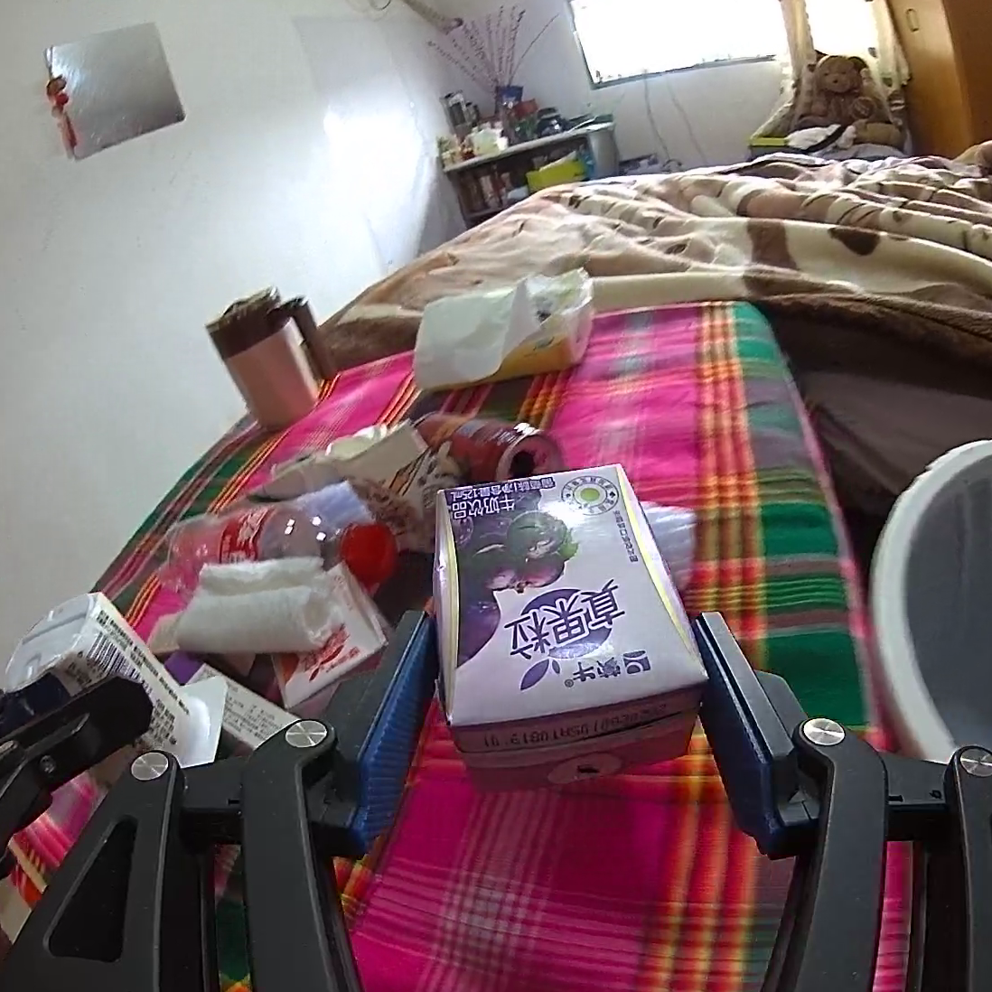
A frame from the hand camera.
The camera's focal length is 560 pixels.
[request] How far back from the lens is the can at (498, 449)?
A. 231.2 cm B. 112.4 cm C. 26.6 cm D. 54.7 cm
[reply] C. 26.6 cm
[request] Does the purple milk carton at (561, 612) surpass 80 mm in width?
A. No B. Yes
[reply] A. No
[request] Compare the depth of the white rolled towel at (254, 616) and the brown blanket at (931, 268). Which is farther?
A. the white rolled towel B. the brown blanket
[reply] B. the brown blanket
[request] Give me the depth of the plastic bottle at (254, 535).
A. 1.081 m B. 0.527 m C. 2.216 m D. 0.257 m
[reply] D. 0.257 m
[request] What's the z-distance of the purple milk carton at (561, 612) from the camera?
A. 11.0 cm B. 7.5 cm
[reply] A. 11.0 cm
